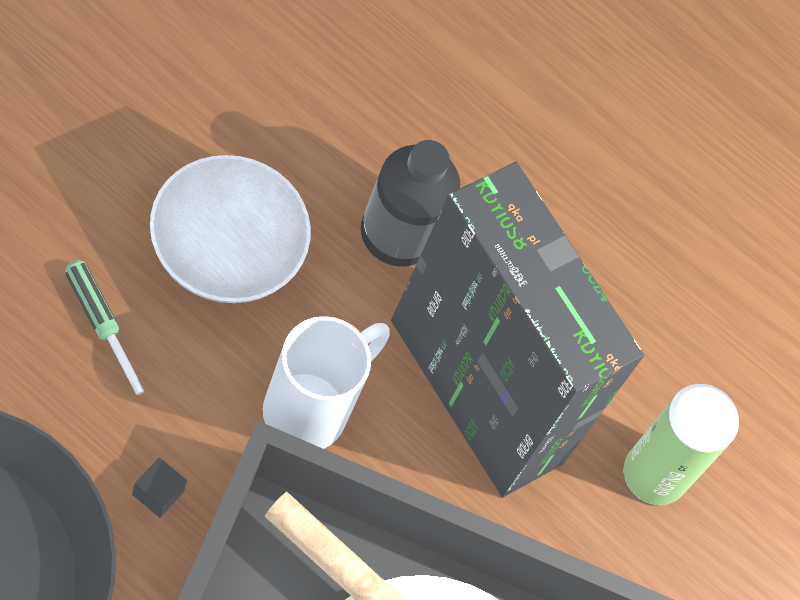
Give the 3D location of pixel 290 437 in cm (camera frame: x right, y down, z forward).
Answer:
(-8.0, 10.0, 167.7)

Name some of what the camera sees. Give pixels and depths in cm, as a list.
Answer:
- mug (321, 371): 176.6 cm
- screwdriver (99, 314): 175.0 cm

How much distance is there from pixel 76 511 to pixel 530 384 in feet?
1.140

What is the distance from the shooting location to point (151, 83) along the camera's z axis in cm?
185.5

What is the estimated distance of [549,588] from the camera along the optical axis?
1.716m

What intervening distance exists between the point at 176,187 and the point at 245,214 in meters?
0.061

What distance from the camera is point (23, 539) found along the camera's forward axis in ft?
5.527

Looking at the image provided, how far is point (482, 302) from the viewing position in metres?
1.633

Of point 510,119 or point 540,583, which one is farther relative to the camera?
point 510,119

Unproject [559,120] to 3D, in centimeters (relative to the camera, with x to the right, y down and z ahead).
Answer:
(13.3, -14.9, 191.0)

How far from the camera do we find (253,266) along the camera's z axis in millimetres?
1803

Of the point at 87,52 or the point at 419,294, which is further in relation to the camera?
the point at 87,52

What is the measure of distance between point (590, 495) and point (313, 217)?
312 mm

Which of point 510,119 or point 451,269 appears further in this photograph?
point 510,119

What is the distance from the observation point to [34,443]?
5.517ft

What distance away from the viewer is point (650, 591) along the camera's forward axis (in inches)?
66.15

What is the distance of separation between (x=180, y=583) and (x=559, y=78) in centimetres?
54.4

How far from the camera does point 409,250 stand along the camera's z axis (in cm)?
180.3
